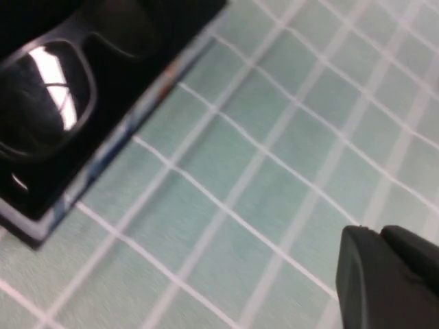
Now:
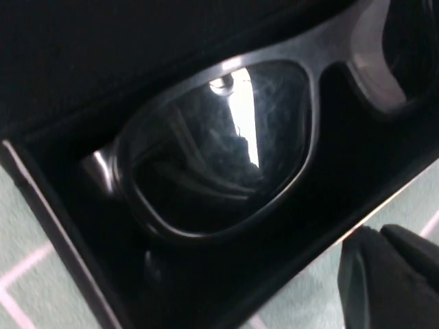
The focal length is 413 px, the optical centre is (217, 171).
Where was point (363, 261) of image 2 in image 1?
on the gripper
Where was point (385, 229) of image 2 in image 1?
on the gripper
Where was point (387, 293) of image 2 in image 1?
on the gripper
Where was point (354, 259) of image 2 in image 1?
on the gripper
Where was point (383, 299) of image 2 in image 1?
on the gripper
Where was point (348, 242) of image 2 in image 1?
on the gripper
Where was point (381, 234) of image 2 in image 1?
on the gripper
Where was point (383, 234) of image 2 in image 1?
on the gripper
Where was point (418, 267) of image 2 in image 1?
on the gripper
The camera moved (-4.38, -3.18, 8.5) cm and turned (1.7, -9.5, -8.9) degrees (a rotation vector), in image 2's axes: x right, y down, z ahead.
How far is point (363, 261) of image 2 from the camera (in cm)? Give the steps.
In image 1: it moves with the camera, so can't triangulate
Depth: about 9.2 cm
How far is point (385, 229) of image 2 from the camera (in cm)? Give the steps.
In image 1: it moves with the camera, so can't triangulate
Depth: about 11.1 cm
